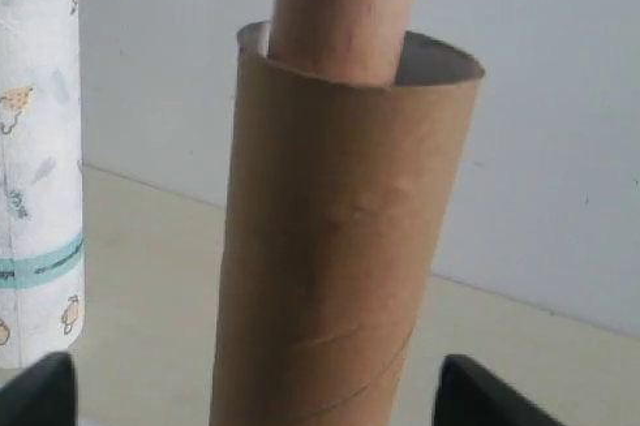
> how far r the fingers from the tube @ (331,305)
(in inches) A rough figure will do.
1
